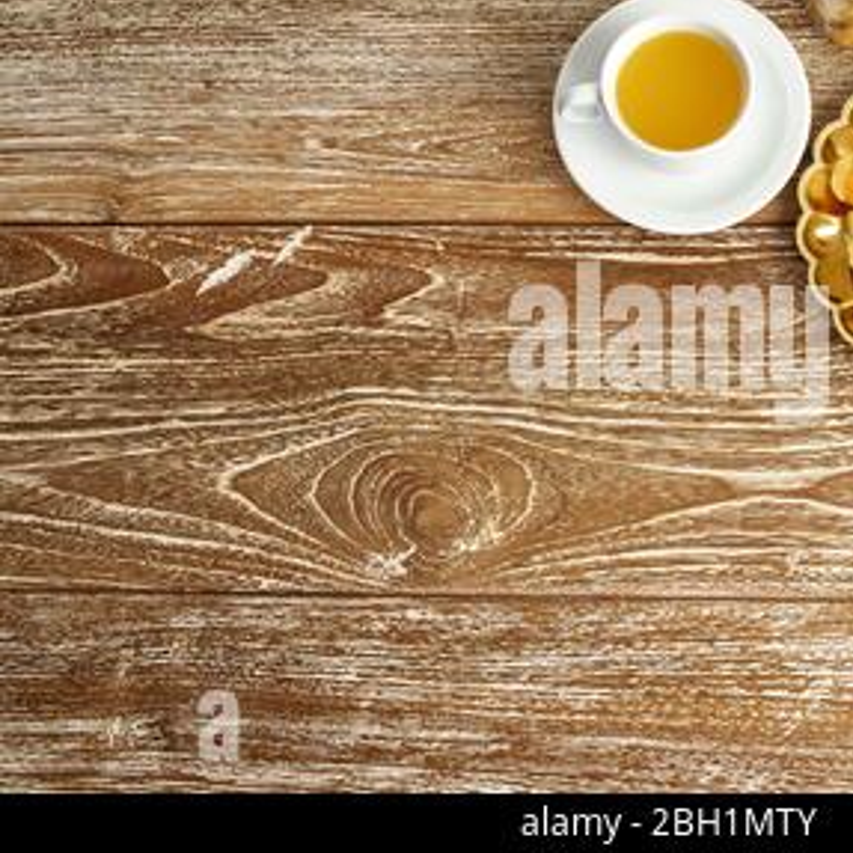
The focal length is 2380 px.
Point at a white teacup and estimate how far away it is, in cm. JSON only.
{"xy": [607, 90], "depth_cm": 135.2}
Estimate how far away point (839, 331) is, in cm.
138.4
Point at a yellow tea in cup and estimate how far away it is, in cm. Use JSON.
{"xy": [682, 90], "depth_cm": 137.0}
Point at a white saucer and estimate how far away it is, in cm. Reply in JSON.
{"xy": [732, 167], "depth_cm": 138.3}
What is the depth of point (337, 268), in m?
1.420
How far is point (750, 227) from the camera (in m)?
1.410
